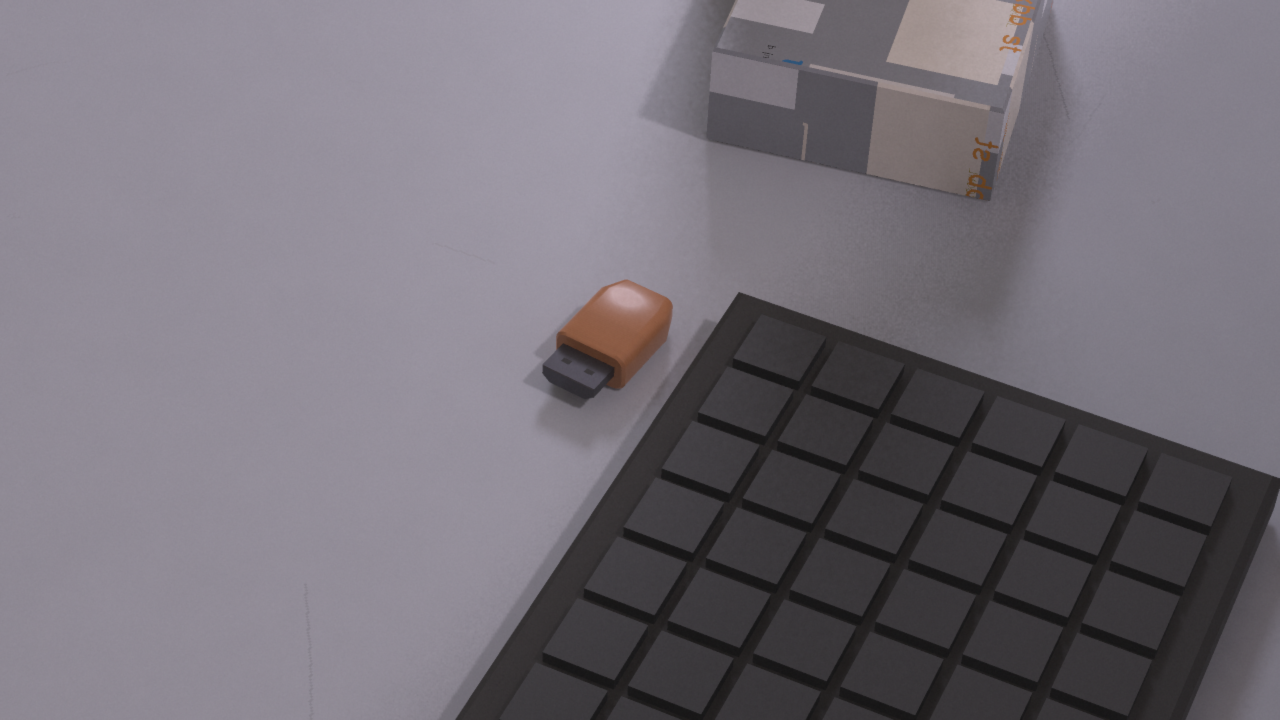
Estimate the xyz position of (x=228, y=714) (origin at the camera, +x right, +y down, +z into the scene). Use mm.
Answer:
(-84, 72, 568)

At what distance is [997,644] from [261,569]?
0.157 metres

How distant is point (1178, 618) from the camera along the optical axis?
1.893 feet

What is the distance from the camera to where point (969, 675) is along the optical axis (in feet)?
1.838

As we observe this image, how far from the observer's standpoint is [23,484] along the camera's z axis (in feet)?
2.003

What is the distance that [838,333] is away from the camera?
63.4 centimetres

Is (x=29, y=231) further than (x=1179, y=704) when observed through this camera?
Yes

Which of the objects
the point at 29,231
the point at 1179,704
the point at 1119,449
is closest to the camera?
the point at 1179,704

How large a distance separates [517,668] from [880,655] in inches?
2.89

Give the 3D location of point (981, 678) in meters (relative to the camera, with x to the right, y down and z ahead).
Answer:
(0.069, 0.064, 0.560)

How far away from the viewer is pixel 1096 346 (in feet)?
2.147

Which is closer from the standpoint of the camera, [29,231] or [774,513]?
[774,513]

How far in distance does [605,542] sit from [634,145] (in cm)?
14.7

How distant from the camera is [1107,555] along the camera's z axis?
0.589 meters

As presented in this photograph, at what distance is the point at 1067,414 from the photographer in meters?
0.618

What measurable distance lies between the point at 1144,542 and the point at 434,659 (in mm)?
151

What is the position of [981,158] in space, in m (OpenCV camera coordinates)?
(0.083, -0.049, 0.681)

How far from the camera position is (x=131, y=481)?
2.009ft

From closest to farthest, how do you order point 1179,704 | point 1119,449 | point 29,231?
point 1179,704, point 1119,449, point 29,231

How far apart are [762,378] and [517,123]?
11.9 cm

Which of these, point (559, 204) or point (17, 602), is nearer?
point (17, 602)

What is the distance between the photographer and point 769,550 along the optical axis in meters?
0.582

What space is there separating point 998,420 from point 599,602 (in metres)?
0.102
